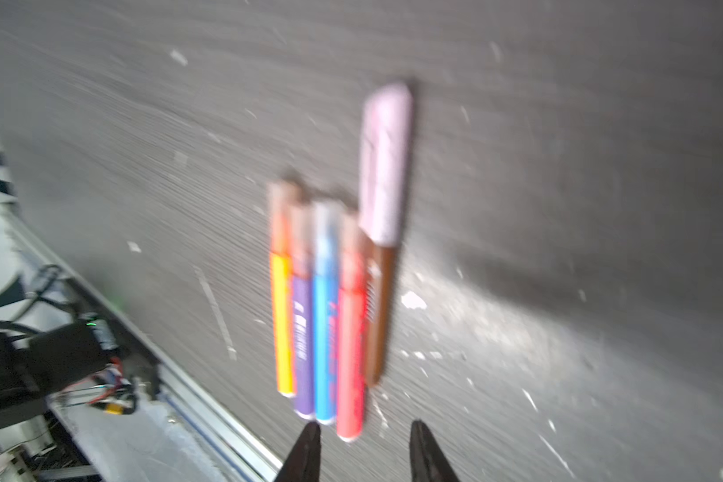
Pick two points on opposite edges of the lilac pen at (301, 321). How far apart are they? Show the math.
True size ~ 13.1 cm
Opposite edges: (300, 203), (303, 417)
Size in the image = sqrt((303 - 300)**2 + (417 - 203)**2) = 214 px
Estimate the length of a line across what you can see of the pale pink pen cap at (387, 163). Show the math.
True size ~ 1.9 cm
Opposite edges: (360, 162), (406, 165)
Size in the image = sqrt((406 - 360)**2 + (165 - 162)**2) = 46 px
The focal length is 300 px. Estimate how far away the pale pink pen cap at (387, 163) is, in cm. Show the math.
Depth = focal length * true size / size in the image = 300 * 1.9 / 46 = 12.4 cm
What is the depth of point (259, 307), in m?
0.211
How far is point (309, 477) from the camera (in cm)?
7.2
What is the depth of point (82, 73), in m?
0.238
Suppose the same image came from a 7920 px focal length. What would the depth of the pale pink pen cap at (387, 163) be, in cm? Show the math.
Depth = focal length * true size / size in the image = 7920 * 1.9 / 46 = 327.1 cm
